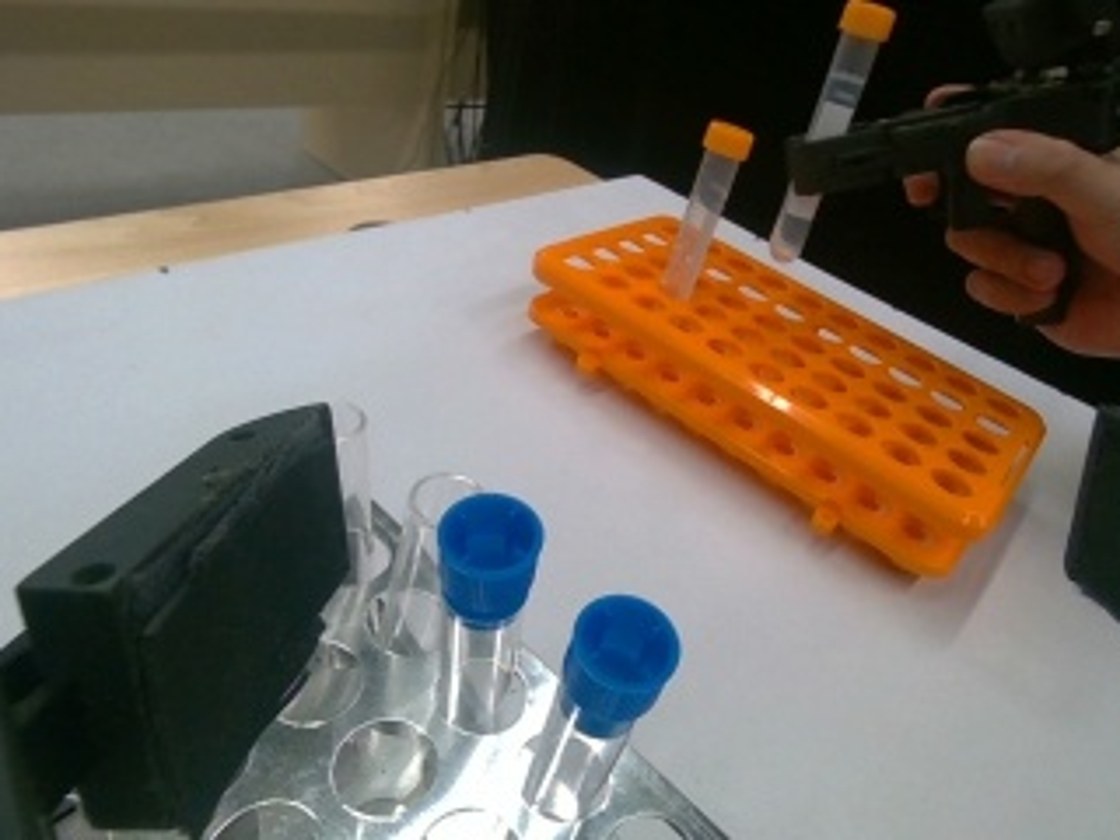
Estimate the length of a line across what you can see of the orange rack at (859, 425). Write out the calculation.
True size ~ 23.6 cm
Opposite edges: (538, 259), (999, 510)
Apparent size = sqrt((999 - 538)**2 + (510 - 259)**2) = 525 px
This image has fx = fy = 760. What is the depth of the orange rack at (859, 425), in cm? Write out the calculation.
Depth = focal length * true size / apparent size = 760 * 23.6 / 525 = 34.2 cm
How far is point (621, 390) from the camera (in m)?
0.388
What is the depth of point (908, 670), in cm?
28.5
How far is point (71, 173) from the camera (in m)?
1.698
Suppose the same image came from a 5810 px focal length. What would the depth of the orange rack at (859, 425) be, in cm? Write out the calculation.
Depth = focal length * true size / apparent size = 5810 * 23.6 / 525 = 261.2 cm
